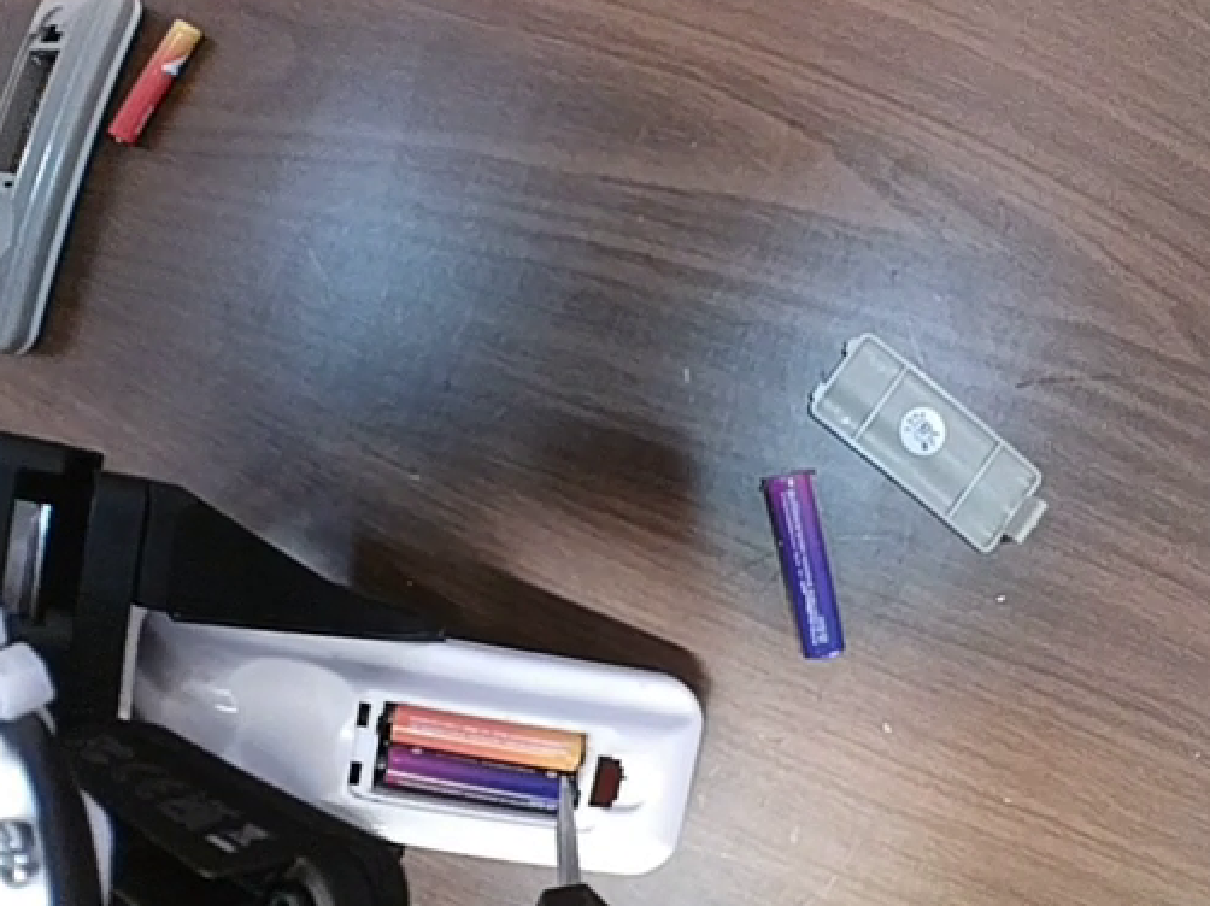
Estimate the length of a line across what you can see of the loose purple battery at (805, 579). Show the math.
Physical size ~ 4.3 cm
Endpoints: (786, 475), (821, 660)
Apparent size = sqrt((821 - 786)**2 + (660 - 475)**2) = 188 px
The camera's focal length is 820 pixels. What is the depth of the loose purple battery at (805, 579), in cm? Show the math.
Depth = focal length * physical size / apparent size = 820 * 4.3 / 188 = 18.8 cm
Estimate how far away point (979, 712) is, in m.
0.181
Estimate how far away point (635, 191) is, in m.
0.189
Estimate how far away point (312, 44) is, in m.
0.205
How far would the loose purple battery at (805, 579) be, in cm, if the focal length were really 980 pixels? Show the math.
Depth = focal length * physical size / apparent size = 980 * 4.3 / 188 = 22.4 cm
